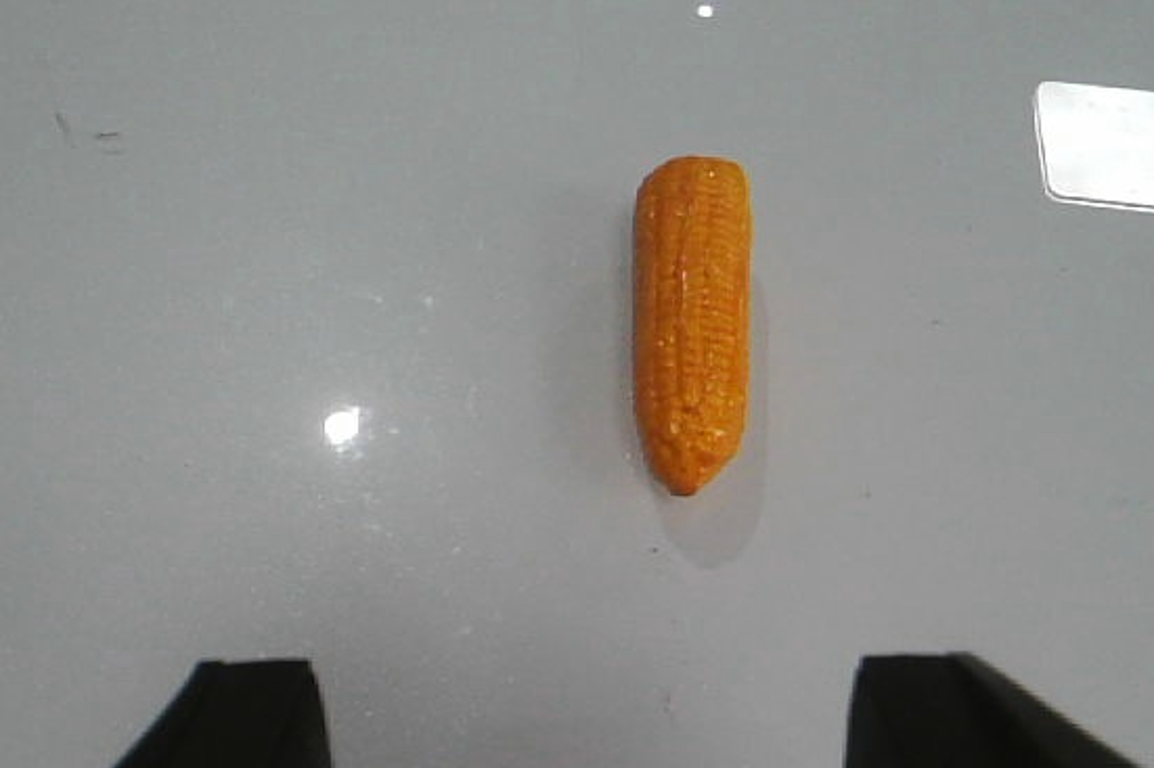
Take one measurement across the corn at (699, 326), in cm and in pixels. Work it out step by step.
Actual size ≈ 3.8 cm
Opposite edges: (635, 326), (746, 326)
Size in pixels = 746 − 635 = 111 px
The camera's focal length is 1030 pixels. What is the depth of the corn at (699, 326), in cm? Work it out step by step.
Distance from the camera = focal length × actual size ÷ size in pixels = 1030 × 3.8 ÷ 111 = 35.3 cm
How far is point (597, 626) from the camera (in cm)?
33.7
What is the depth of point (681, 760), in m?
0.317
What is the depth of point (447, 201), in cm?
42.6
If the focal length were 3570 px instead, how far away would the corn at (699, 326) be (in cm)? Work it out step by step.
Distance from the camera = focal length × actual size ÷ size in pixels = 3570 × 3.8 ÷ 111 = 122.2 cm
